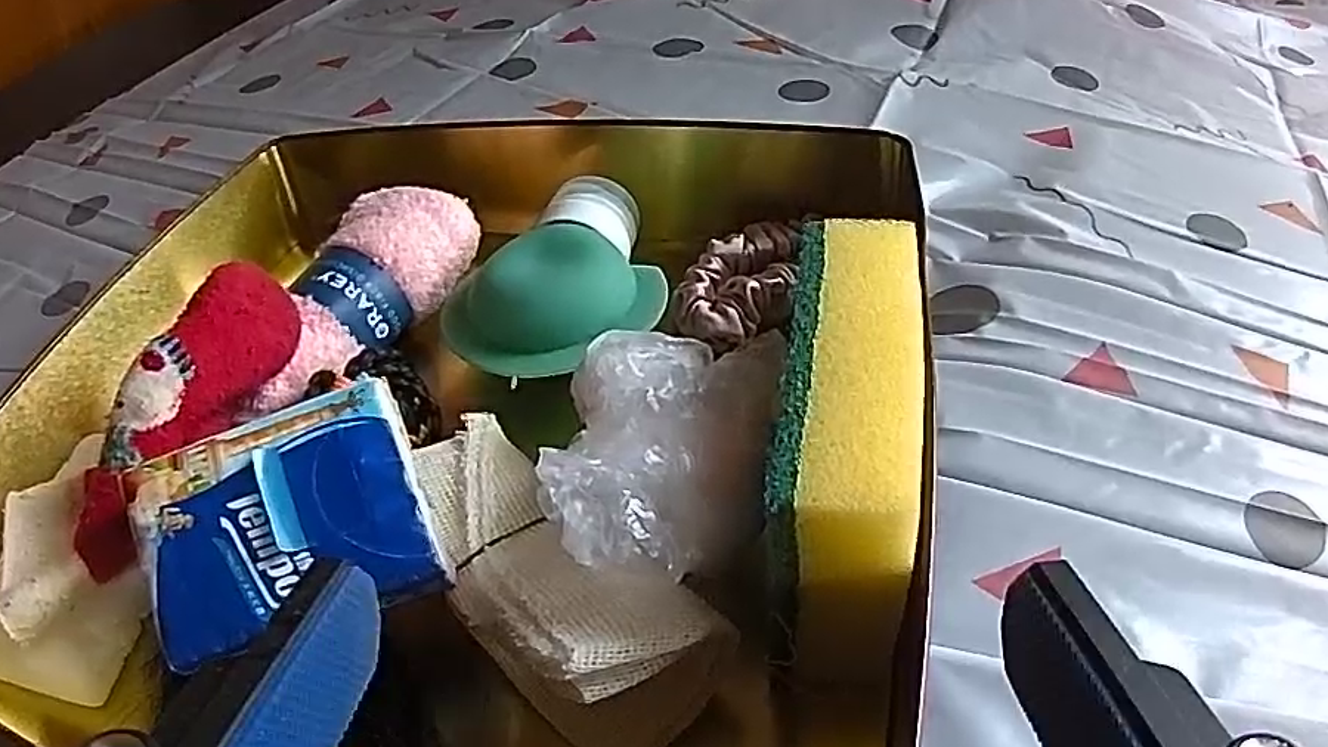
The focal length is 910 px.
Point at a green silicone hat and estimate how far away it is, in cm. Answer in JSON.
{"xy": [556, 300], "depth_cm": 28.1}
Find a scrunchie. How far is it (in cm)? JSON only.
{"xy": [733, 278], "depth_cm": 32.5}
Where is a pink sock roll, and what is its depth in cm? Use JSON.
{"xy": [401, 248], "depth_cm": 30.7}
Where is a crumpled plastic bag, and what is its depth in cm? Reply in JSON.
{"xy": [644, 455], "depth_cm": 20.4}
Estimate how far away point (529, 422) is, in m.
0.290
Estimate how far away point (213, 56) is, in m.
0.637
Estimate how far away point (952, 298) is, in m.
0.329
